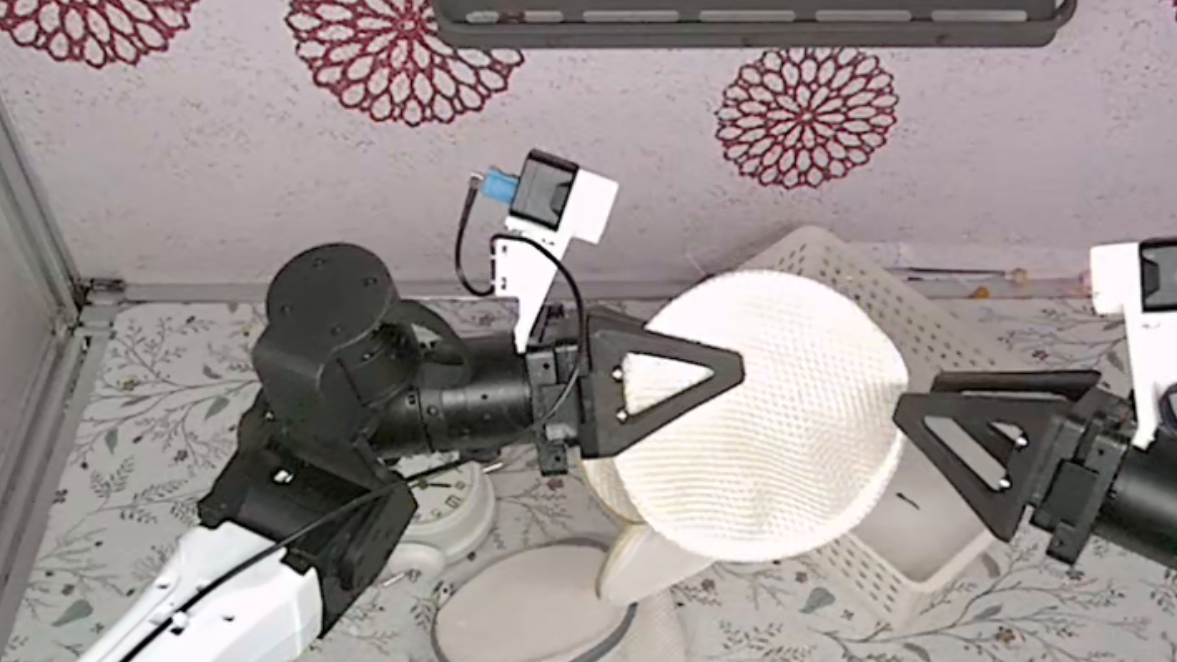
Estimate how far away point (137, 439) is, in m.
1.121
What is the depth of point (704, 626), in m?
0.995
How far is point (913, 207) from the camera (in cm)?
124.8
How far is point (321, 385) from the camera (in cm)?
52.8
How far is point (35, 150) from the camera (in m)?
1.140
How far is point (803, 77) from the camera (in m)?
1.131
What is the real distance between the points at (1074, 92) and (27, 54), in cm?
93.0
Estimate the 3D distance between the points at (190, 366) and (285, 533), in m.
0.684
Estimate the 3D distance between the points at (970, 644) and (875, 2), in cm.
51.0
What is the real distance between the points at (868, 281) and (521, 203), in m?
0.647
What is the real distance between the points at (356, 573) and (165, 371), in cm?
68.6
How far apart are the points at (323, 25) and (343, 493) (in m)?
0.626
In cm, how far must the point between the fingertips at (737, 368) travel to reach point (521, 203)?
13.5
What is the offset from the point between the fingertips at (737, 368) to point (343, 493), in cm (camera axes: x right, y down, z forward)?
-18.8, 5.9, -4.1
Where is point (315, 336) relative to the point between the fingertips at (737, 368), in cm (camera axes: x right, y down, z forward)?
-19.1, -1.1, -8.5
